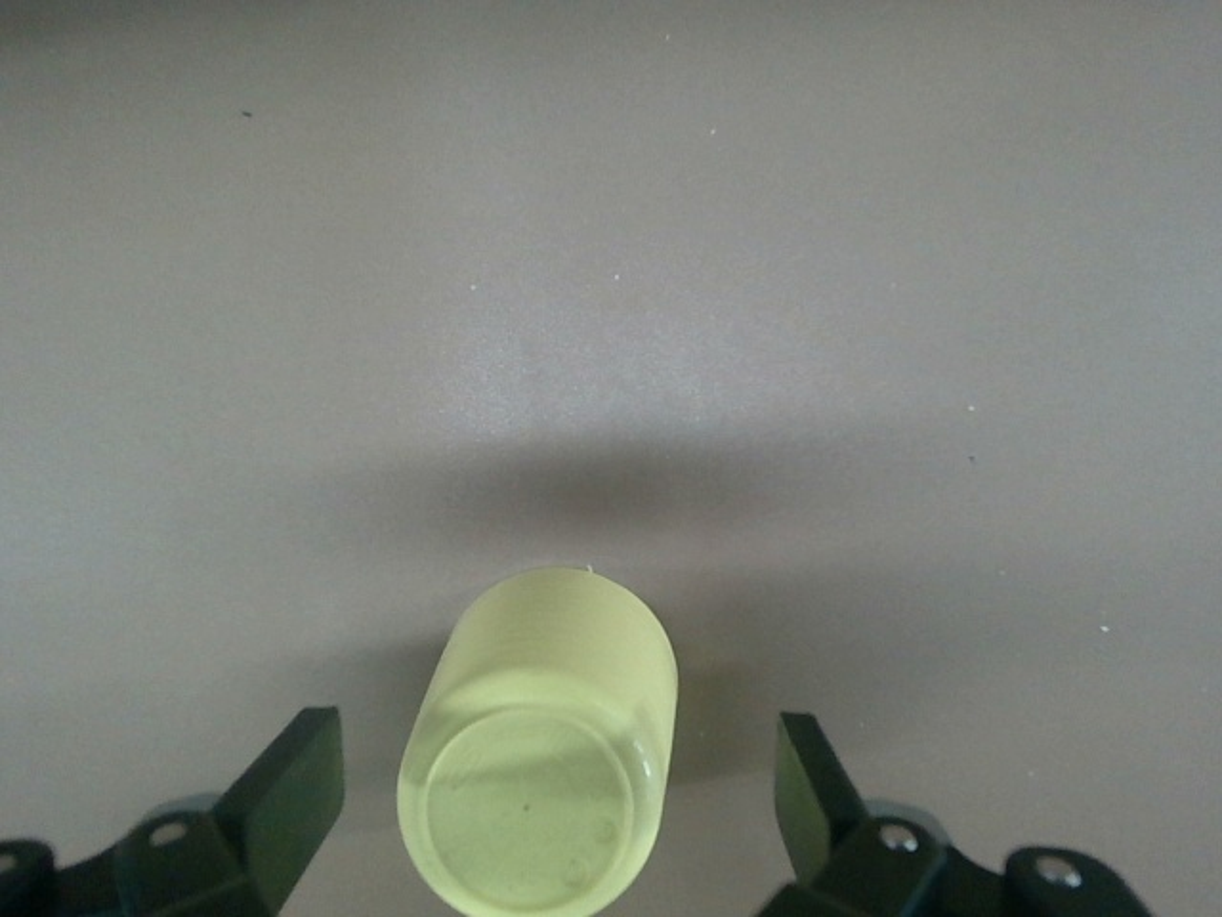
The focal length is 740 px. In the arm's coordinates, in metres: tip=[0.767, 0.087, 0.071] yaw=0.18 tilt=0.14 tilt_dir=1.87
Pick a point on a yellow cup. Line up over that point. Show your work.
Yellow cup: at (537, 759)
Spot straight below the gripper: (567, 730)
Gap right in the picture ~ -0.005 m
Gap up in the picture ~ -0.001 m
Picture right, in the arm's axes = (cos(yaw), sin(yaw)) = (cos(0.18), sin(0.18)) = (0.984, 0.179)
Picture up, in the arm's axes = (-sin(yaw), cos(yaw)) = (-0.179, 0.984)
Move = gap right * picture right + gap up * picture up = -0.005 * (0.984, 0.179) + (-0.001) * (-0.179, 0.984) = (-0.005, -0.002) m
New position = tip + move = (0.767, 0.087) + (-0.005, -0.002) = (0.762, 0.085) m
Distance to move = sqrt((-0.005)**2 + (-0.002)**2) = 0.005 m
Lined up before the move (within 0.02 m)? 0.005 < 0.02, so yes
